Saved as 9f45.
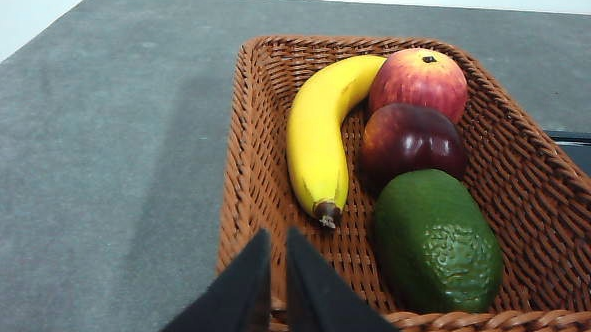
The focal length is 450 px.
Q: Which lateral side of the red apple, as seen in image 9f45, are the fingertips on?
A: left
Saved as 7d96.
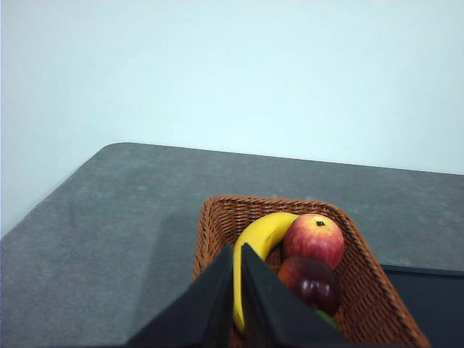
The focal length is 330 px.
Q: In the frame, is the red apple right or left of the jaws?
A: right
